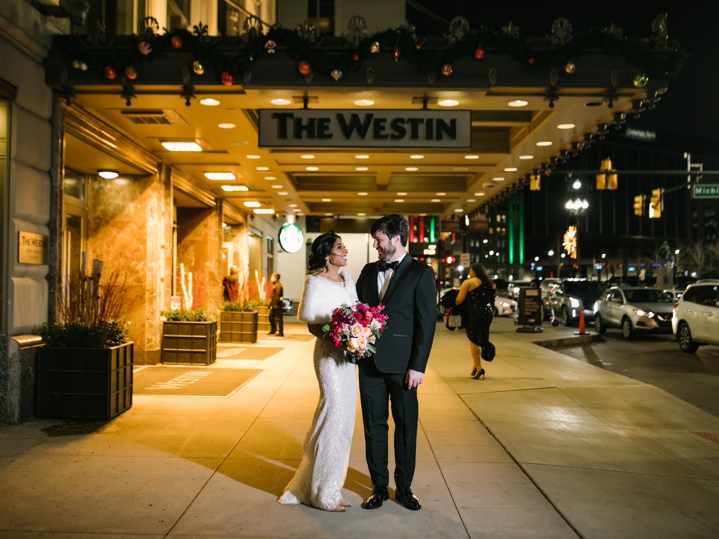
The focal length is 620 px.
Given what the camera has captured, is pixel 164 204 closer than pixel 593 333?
Yes

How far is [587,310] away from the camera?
2240cm

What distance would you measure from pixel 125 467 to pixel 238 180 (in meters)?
9.65

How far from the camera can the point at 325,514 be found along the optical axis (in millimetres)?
4046

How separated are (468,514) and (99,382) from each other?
4.44m

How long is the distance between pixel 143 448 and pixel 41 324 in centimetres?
254

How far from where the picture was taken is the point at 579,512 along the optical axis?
417 cm

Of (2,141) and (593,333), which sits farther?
(593,333)

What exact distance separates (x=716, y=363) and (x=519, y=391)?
6.40 meters

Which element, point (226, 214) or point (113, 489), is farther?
point (226, 214)

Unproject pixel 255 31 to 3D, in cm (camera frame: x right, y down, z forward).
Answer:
(-126, -289, 750)

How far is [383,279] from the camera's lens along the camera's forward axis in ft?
14.4

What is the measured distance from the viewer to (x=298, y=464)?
5.15m

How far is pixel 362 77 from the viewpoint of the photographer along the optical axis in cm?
759

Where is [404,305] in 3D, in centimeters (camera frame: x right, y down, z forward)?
(30, 24, 420)

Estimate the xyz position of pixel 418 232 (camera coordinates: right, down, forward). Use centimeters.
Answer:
(314, -194, 3268)

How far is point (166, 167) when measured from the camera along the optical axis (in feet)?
39.3

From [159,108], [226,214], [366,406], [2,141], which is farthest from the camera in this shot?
[226,214]

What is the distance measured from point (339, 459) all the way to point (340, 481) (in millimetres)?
170

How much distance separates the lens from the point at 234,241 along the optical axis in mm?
19783

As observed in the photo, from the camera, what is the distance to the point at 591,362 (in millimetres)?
13534

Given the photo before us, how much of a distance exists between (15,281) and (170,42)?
3.25 metres

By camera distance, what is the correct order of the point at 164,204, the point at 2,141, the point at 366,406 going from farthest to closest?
the point at 164,204 > the point at 2,141 > the point at 366,406
